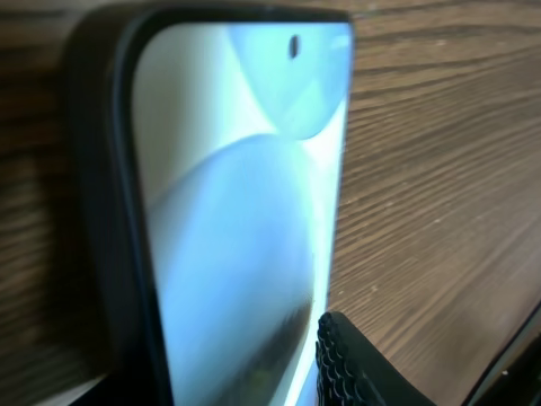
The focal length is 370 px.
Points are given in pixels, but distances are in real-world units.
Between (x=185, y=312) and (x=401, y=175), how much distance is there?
0.094 m

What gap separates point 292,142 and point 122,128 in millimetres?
39

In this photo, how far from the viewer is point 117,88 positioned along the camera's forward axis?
55 mm

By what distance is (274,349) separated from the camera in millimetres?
99

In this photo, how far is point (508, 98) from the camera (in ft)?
0.544

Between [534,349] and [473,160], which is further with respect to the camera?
[534,349]

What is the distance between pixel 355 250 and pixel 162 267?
0.275 feet

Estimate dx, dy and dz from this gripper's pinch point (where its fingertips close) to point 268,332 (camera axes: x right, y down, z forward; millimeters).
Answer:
(8, 0, 1)

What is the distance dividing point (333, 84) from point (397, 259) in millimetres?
93

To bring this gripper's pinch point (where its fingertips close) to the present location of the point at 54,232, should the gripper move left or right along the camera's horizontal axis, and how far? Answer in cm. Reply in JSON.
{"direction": "left", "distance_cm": 3.2}

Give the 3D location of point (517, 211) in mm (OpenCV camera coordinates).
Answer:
(147, 5, 229)

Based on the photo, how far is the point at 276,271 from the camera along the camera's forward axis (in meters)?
0.091

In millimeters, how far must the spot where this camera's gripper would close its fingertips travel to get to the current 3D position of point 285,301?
15

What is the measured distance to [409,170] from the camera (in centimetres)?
13.6

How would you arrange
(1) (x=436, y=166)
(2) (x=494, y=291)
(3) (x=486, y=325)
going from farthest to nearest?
(3) (x=486, y=325) > (2) (x=494, y=291) > (1) (x=436, y=166)

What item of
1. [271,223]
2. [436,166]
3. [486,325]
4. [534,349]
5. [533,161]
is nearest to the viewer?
[271,223]

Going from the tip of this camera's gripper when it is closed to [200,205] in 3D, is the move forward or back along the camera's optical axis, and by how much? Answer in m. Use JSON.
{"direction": "back", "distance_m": 0.027}

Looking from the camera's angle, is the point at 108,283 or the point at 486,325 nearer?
the point at 108,283

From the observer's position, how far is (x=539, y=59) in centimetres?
17.0

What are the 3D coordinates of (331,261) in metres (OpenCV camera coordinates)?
(0.020, 0.019, 0.125)

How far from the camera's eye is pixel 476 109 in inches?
5.95

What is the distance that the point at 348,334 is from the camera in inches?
3.38

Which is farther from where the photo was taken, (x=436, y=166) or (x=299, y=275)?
(x=436, y=166)

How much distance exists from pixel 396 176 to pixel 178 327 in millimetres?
93

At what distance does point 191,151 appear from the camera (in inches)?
2.53

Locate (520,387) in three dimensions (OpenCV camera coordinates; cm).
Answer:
(23.3, 17.3, 36.0)
